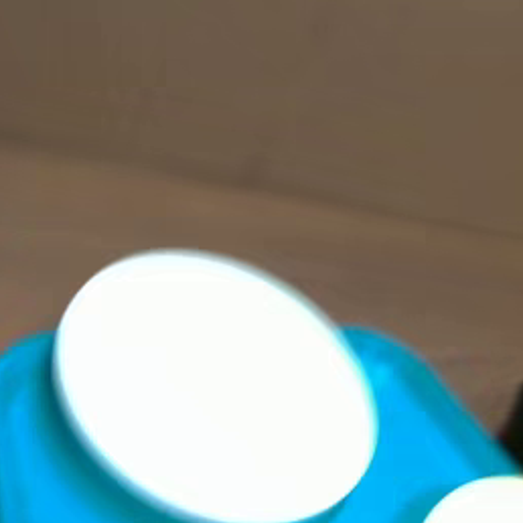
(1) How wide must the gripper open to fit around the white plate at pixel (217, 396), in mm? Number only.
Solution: 181
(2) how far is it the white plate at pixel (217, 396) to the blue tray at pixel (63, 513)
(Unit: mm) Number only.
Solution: 109
